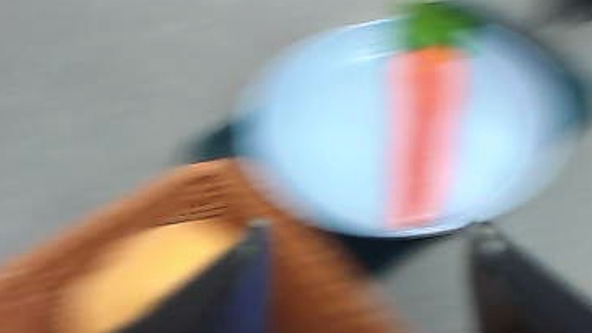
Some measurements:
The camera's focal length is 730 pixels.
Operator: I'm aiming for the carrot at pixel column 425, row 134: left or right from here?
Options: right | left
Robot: right
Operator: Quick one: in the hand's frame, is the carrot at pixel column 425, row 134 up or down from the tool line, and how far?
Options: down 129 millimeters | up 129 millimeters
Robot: down 129 millimeters
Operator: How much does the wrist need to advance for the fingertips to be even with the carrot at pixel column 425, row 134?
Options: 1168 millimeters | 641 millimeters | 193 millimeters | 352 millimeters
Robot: 352 millimeters
